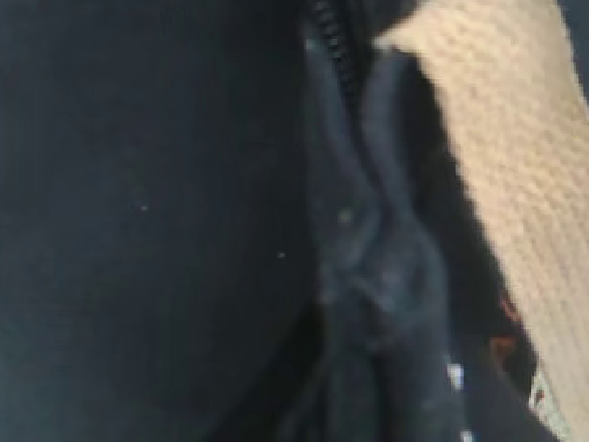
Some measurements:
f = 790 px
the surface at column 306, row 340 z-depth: 10.1 centimeters
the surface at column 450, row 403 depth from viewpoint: 8.7 centimeters
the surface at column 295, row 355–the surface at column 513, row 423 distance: 2.7 centimeters
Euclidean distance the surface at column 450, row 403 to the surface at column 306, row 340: 2.1 centimeters
